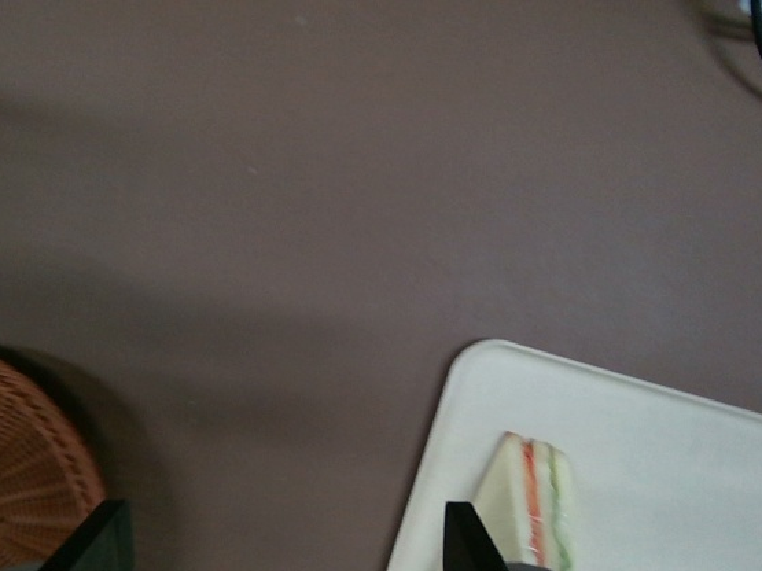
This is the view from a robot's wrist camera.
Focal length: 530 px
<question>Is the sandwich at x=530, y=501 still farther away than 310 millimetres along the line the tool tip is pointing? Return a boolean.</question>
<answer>false</answer>
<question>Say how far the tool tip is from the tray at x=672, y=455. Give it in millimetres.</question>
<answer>345</answer>
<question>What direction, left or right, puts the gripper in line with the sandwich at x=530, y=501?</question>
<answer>right</answer>
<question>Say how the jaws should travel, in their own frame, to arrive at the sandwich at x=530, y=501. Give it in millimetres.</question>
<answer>right: 161, down: 107, forward: 214</answer>
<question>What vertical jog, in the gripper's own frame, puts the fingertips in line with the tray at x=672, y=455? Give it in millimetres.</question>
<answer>down: 70</answer>
